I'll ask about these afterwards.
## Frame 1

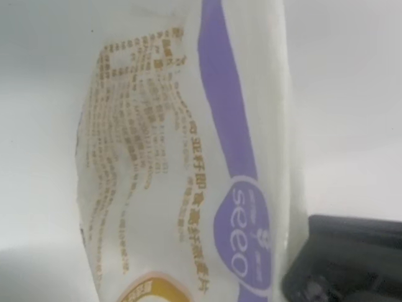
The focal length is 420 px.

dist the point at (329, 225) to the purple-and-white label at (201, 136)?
About 4.0 cm.
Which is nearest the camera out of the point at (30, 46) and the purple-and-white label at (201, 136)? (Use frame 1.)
Looks like the purple-and-white label at (201, 136).
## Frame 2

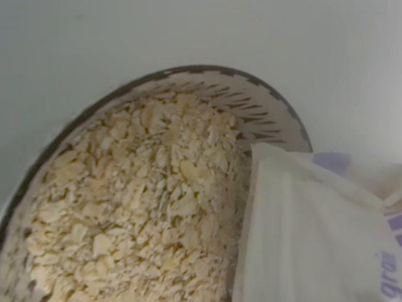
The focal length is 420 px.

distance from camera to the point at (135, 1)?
The point at (135, 1) sits about 16.8 cm away.
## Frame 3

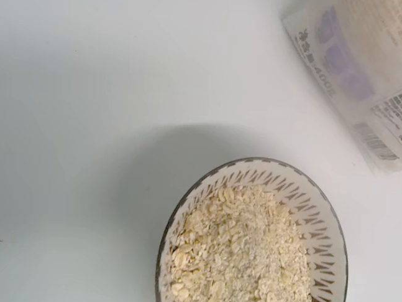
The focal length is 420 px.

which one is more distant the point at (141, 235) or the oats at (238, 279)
It would be the point at (141, 235).
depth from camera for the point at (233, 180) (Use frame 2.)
Maybe 16.6 cm.
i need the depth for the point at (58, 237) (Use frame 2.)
Somewhere near 14.8 cm.
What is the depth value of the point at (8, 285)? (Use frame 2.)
It's roughly 12.7 cm from the lens.
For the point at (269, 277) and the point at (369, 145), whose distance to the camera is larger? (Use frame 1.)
The point at (369, 145) sits farther back.
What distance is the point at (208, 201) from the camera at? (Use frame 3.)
Somewhere near 25.2 cm.
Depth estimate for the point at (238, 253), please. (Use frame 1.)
It's roughly 10.7 cm from the lens.
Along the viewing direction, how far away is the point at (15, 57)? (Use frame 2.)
Looks like 15.5 cm.
